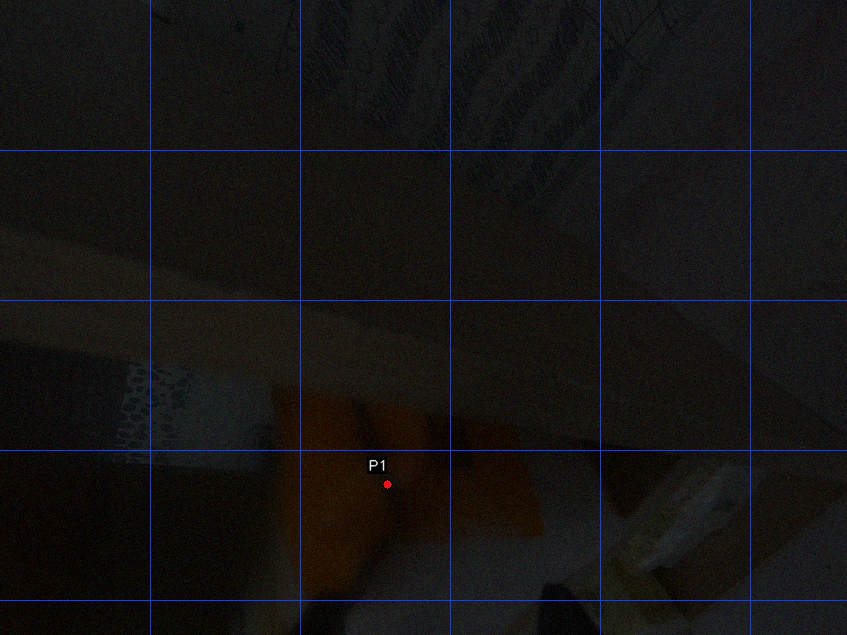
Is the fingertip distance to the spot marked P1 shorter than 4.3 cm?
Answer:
yes
